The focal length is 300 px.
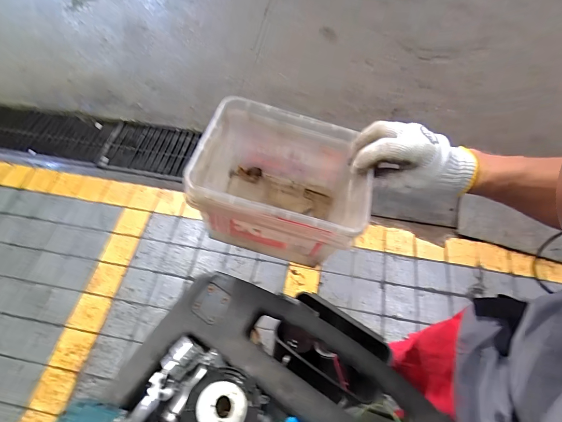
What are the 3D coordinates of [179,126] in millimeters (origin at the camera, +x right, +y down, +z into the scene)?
(-645, -539, 1936)

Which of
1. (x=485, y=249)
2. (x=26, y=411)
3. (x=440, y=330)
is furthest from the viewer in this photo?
(x=485, y=249)

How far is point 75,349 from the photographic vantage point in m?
1.294

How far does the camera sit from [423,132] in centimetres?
36.6

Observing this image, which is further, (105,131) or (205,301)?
(105,131)

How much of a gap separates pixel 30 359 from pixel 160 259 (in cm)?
63.7

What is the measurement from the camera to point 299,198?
469 millimetres

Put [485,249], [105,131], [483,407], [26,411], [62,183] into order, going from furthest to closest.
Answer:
[105,131]
[62,183]
[485,249]
[26,411]
[483,407]

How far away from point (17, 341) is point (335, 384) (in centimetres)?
144.4

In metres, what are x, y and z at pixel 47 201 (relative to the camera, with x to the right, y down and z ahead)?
(-1.232, -0.051, 1.606)

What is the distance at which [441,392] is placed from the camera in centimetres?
65.0

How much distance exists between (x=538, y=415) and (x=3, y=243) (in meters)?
2.024

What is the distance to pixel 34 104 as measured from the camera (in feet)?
6.502

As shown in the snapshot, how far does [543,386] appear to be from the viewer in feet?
1.059

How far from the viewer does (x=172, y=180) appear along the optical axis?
1.709m

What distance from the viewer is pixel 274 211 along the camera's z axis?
0.316m

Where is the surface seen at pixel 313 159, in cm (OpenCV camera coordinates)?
(4.8, -7.5, 44.5)

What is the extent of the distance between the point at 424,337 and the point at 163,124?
1865mm

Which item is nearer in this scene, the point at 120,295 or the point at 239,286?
the point at 239,286

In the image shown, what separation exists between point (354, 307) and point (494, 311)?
917mm

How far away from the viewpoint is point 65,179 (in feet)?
5.551

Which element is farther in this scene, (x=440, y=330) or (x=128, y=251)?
(x=128, y=251)

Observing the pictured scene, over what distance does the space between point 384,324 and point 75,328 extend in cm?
135.7
